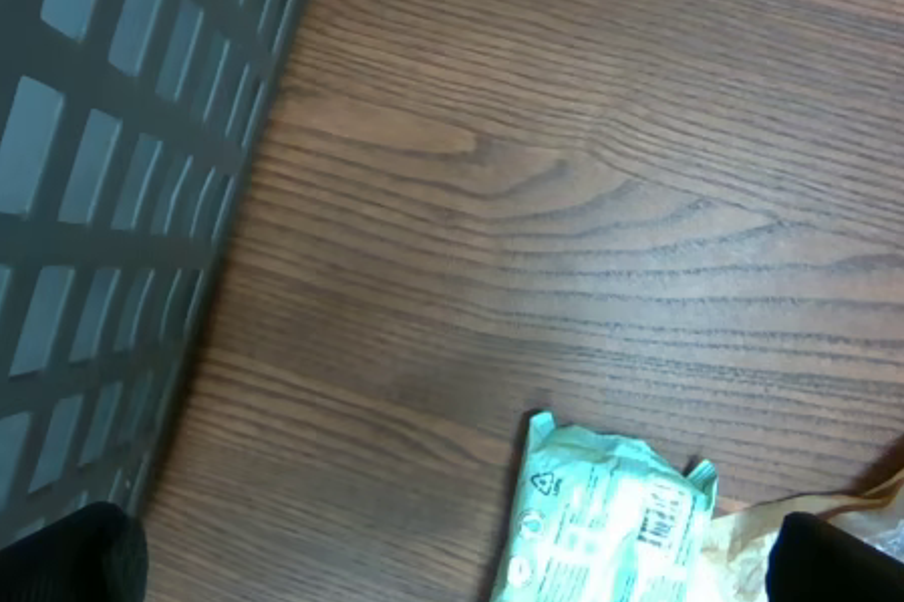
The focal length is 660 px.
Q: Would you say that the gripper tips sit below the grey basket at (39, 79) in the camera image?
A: Yes.
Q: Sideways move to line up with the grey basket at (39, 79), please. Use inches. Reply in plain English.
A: About 3.0 inches left.
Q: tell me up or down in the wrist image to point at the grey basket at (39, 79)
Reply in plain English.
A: Go up to aim at the grey basket at (39, 79).
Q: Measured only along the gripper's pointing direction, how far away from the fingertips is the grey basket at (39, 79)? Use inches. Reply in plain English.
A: 2.2 inches forward.
